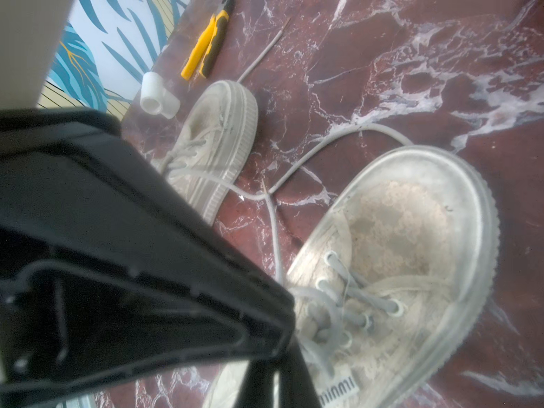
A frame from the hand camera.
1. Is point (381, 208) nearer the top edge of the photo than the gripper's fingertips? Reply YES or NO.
YES.
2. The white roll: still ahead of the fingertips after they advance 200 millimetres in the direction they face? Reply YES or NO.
YES
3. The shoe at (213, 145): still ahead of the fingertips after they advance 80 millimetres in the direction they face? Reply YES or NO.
YES
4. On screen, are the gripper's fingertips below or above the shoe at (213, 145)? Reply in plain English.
The gripper's fingertips appear below the shoe at (213, 145) in the picture.
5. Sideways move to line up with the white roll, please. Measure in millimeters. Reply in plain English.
The horizontal offset in the image from the tool tip to the white roll is 192 millimetres left.
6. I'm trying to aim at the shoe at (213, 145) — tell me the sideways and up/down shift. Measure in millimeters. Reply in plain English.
Pointing the fingers straight at the shoe at (213, 145) calls for a shift of 68 millimetres left and 29 millimetres up.
